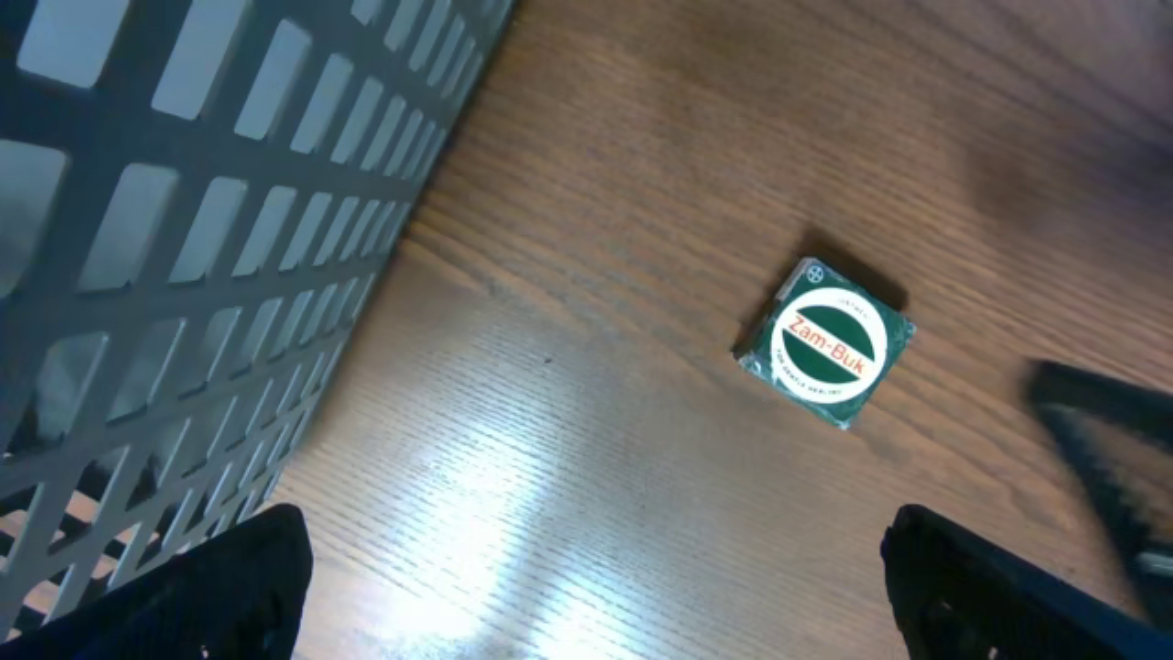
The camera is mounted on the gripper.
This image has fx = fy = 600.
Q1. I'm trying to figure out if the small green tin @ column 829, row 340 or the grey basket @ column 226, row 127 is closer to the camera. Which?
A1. the grey basket

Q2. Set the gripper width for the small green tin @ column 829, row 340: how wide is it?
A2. 6.4 centimetres

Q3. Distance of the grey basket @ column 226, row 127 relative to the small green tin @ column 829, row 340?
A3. 25.7 centimetres

